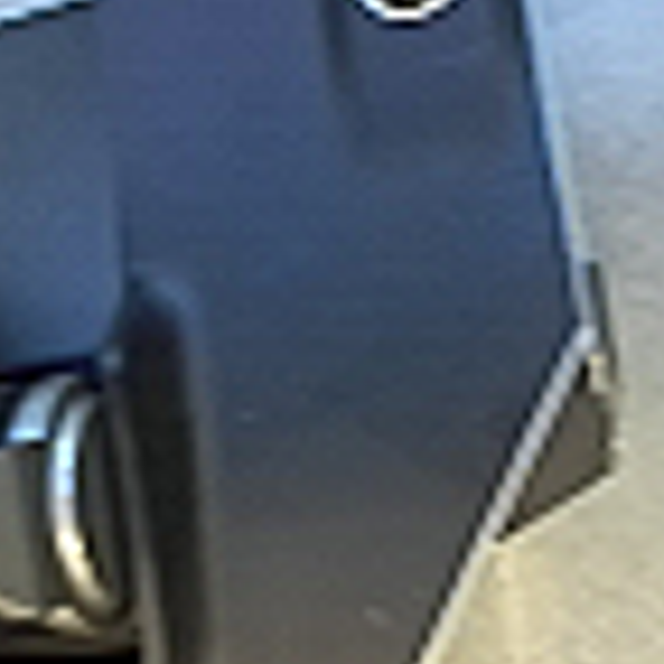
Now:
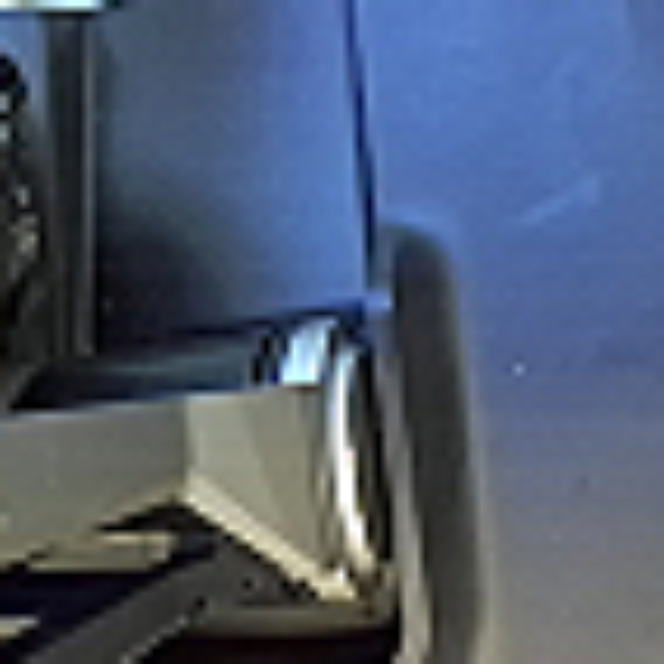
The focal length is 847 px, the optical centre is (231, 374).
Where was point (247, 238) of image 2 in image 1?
[34, 277]
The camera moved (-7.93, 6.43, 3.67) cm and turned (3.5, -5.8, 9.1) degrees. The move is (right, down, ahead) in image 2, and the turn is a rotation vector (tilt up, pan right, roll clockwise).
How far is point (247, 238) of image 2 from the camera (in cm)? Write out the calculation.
In image 1: (34, 277)
Lens distortion: small
Corrected for the turn = (34, 277) rotated by (-3.5, 5.8, -9.1) degrees = (114, 355)
Shift in x = 114 - 247 = -133 px
Pixels from centre = 114 - 231 = -117 px
Depth = (focal length · move right - pixels from centre · move ahead) / shift = (847 · (-7.93) - (-117) · 3.67) / (-133) = (-6716.71 - (-429.39)) / (-133) = -6287.32 / (-133) = 47.3 cm
